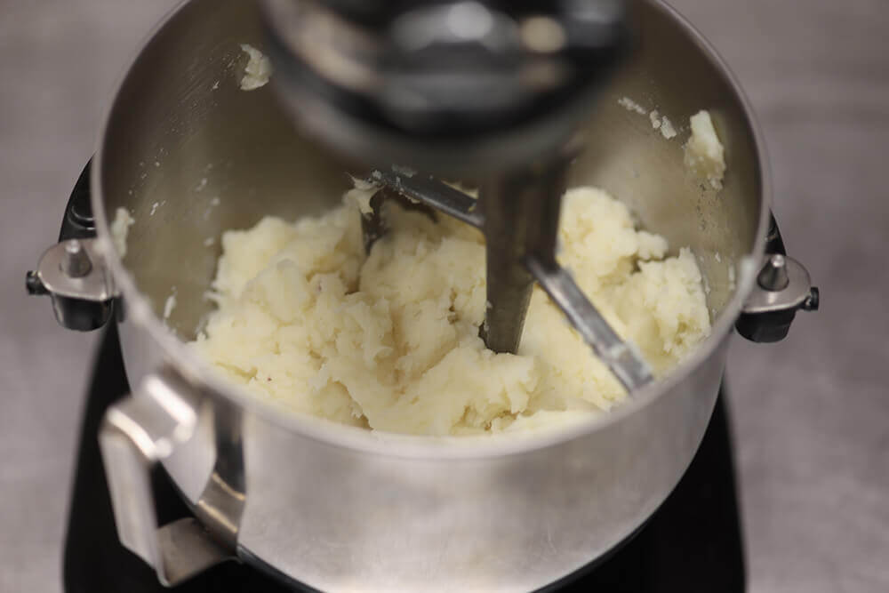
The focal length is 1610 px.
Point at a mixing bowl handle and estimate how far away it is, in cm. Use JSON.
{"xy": [131, 478], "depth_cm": 50.2}
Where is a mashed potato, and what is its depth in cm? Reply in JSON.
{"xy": [433, 317], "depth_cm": 63.3}
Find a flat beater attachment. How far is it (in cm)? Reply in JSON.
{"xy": [514, 253], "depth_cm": 53.2}
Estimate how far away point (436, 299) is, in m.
0.65
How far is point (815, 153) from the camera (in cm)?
84.8
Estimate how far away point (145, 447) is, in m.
0.49
